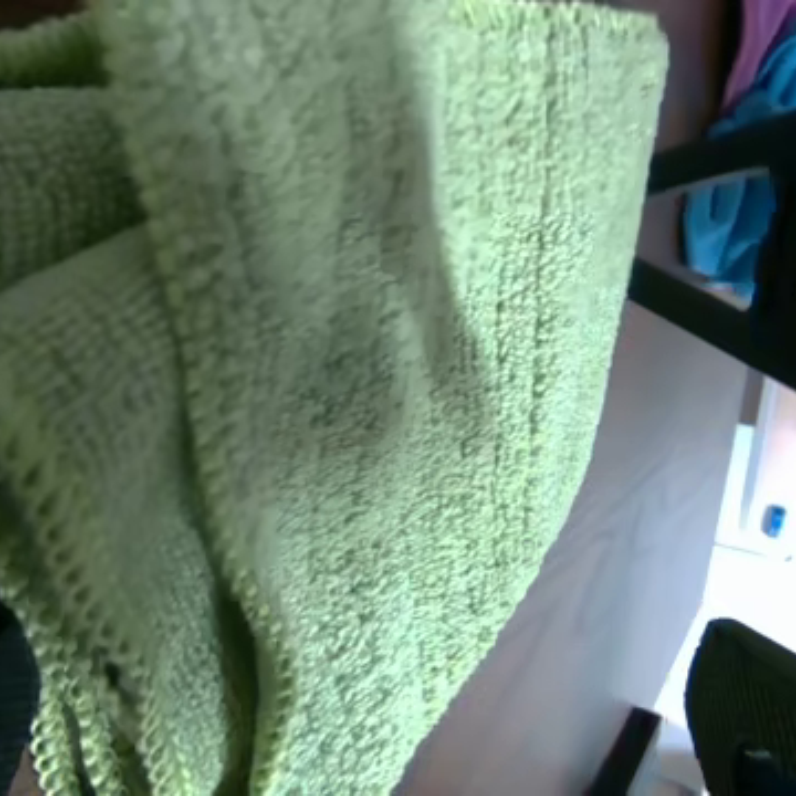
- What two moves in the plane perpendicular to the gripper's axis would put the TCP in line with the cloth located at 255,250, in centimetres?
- left: 1.0 cm; up: 5.2 cm
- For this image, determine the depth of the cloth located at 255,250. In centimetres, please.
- around 7.9 cm
